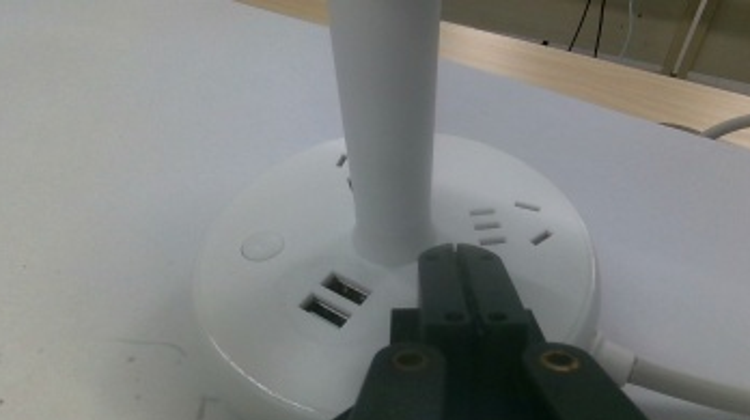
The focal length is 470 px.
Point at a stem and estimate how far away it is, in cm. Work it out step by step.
Position in the image: (386, 130)
Endpoints: (343, 132), (434, 132)
Size in the image = 434 − 343 = 91 px
Real size ≈ 2.0 cm
Depth = focal length × real size / size in the image = 470 × 2.0 / 91 = 10.3 cm
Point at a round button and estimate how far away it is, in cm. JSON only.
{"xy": [261, 246], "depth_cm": 13.2}
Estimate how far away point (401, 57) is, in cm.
8.8
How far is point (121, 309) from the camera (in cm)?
15.5
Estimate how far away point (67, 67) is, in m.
0.276
